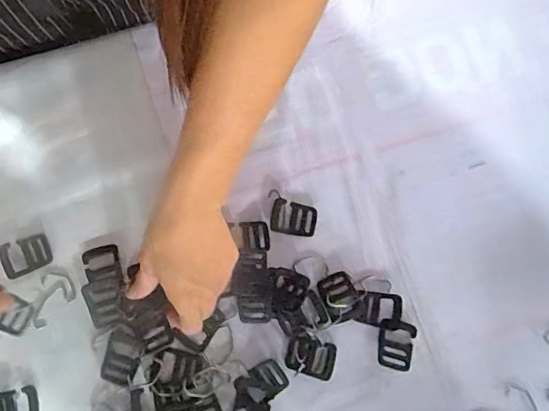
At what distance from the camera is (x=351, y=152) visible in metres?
0.496

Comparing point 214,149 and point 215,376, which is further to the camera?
point 215,376

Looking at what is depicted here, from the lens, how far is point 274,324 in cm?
44.8

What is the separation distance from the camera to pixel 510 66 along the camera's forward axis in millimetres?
532

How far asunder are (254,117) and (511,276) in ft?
1.027

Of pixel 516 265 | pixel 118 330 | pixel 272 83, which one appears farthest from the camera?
pixel 516 265

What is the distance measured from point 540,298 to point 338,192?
0.210m

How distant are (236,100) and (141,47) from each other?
0.226m

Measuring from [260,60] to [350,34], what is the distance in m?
0.252

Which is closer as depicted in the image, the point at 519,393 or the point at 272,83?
the point at 272,83

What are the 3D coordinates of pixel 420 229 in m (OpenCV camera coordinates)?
(0.138, 0.023, 0.489)

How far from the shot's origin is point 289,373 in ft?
1.437

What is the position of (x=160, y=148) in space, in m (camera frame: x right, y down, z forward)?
(-0.109, -0.055, 0.468)

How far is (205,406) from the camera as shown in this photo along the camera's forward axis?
424 mm

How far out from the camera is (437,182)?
0.504 m

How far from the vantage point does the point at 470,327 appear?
0.472m

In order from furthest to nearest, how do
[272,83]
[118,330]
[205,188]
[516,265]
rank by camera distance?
1. [516,265]
2. [118,330]
3. [205,188]
4. [272,83]

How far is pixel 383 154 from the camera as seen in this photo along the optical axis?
0.500 m

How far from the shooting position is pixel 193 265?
36.9 cm

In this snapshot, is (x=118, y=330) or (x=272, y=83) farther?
(x=118, y=330)

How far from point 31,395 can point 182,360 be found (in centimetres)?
13.2

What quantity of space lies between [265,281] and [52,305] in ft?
0.630

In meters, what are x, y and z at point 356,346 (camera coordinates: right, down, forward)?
(0.073, 0.127, 0.453)
